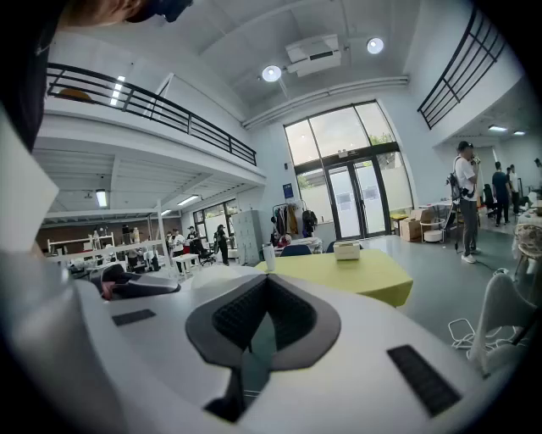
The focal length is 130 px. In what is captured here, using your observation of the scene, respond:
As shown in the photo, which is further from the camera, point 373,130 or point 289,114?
point 289,114

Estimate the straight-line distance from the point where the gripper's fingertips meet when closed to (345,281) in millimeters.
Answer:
785

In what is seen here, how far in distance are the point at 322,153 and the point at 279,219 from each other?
2582mm

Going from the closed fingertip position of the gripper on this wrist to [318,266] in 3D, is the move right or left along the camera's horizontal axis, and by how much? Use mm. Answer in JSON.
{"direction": "right", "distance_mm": 407}

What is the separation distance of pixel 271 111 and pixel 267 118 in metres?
0.293

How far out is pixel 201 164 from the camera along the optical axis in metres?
2.201

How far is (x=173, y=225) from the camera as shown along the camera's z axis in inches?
228.57

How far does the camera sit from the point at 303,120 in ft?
13.023

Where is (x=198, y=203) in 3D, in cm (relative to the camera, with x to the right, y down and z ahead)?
(-355.3, -59.7, 595.4)

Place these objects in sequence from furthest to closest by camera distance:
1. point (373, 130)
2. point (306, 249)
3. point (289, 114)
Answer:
point (289, 114) → point (373, 130) → point (306, 249)

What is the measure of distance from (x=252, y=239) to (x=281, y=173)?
7.930ft

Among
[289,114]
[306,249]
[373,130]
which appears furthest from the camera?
[289,114]

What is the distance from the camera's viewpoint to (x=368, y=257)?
847 millimetres

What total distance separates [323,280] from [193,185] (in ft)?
11.889

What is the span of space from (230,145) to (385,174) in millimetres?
4634

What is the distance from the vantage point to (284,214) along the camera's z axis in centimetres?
370.5

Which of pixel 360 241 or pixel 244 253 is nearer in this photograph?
pixel 360 241

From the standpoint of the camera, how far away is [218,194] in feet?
17.220

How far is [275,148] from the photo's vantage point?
13.853 ft

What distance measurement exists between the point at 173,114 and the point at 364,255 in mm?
3886

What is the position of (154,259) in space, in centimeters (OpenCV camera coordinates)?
(-160.6, 63.0, 138.3)

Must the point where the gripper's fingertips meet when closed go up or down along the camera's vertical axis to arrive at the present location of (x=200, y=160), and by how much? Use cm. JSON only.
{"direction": "up", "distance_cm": 108.8}

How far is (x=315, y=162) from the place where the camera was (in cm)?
387.1

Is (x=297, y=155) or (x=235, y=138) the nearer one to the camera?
(x=235, y=138)

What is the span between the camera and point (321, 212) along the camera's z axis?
3903mm

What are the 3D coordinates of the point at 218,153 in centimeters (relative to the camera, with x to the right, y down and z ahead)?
(-109.2, -130.3, 247.7)

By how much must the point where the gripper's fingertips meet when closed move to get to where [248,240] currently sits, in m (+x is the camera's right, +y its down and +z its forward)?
(-0.699, 0.814, 4.173)
